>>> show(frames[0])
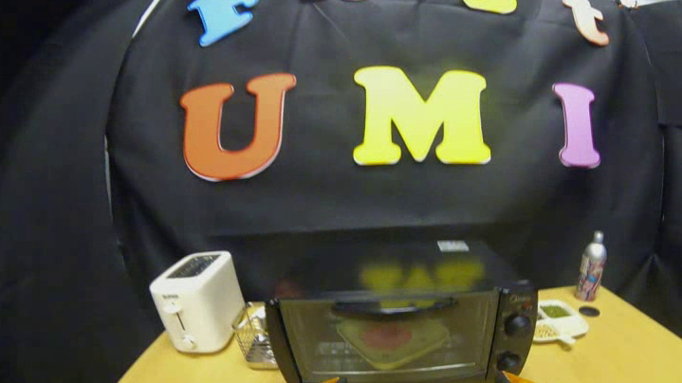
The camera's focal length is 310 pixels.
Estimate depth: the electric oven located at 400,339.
approximately 30.9 centimeters
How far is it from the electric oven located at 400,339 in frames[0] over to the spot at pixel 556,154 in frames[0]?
approximately 70.4 centimeters
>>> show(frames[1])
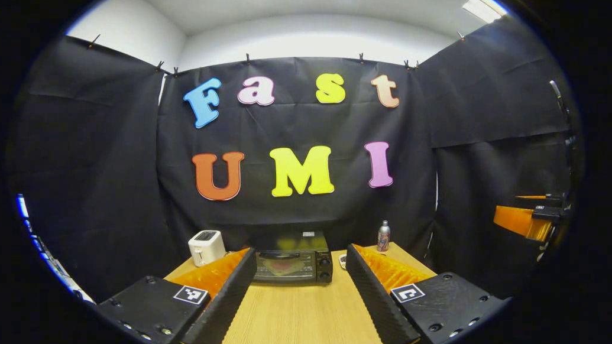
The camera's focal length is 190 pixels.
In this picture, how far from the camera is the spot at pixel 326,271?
approximately 57.6 centimeters
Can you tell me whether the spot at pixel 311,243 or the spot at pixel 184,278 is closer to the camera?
the spot at pixel 184,278
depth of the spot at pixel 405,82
approximately 108.3 centimeters
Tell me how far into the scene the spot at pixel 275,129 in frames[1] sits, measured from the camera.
approximately 103.1 centimeters
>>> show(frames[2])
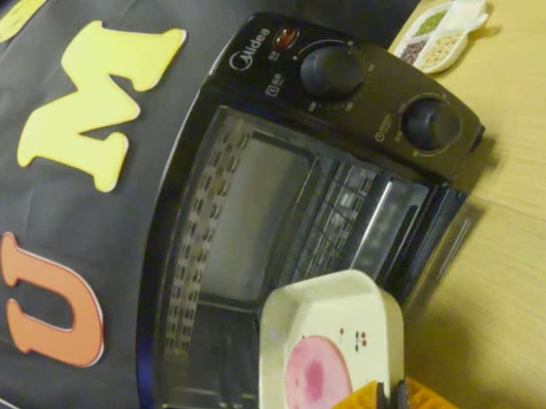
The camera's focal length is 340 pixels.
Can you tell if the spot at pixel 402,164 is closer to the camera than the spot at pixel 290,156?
yep
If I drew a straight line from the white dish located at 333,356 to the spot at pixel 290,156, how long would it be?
approximately 28.9 centimeters
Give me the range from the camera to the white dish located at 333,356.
approximately 18.2 centimeters
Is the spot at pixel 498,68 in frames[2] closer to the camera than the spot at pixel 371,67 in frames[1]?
yep
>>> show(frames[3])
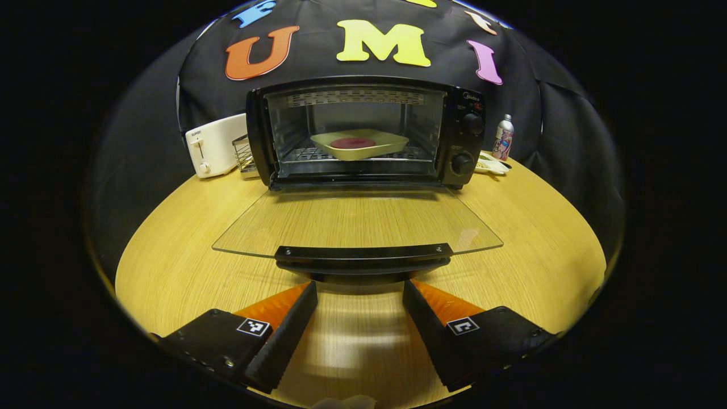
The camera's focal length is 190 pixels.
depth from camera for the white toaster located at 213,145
approximately 28.3 centimeters
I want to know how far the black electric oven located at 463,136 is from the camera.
approximately 20.3 centimeters
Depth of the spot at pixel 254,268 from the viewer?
approximately 16.1 centimeters
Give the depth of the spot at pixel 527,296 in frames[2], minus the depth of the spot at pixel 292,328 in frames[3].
6.1 centimeters
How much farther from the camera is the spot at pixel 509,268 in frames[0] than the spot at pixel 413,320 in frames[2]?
10.5 centimeters
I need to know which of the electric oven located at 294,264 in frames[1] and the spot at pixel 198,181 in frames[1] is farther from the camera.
the spot at pixel 198,181 in frames[1]
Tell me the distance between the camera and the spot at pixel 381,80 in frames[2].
approximately 16.8 centimeters
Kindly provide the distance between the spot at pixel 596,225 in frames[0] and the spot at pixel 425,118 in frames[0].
approximately 62.0 centimeters
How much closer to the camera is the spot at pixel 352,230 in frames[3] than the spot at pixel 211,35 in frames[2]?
32.2 centimeters
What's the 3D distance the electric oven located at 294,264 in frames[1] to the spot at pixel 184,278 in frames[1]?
approximately 61.1 centimeters
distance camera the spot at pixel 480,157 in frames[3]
approximately 41.7 centimeters
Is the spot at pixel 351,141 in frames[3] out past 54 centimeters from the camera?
nope
